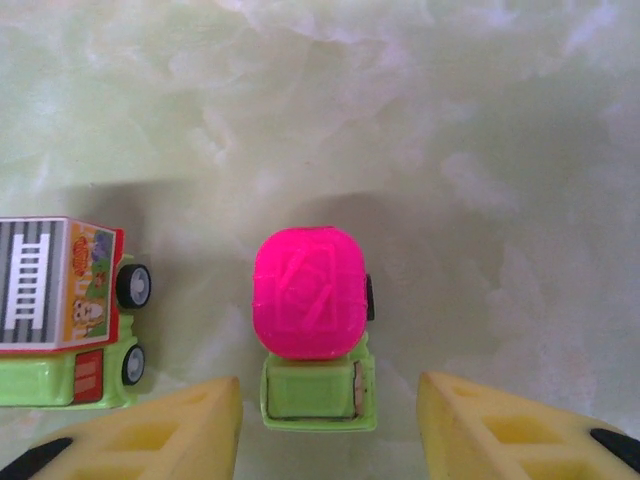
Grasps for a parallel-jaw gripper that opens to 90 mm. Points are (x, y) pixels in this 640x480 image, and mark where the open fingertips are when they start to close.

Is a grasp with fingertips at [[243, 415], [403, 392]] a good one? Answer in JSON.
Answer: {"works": true}

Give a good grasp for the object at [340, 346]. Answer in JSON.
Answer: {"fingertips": [[229, 328], [409, 326]]}

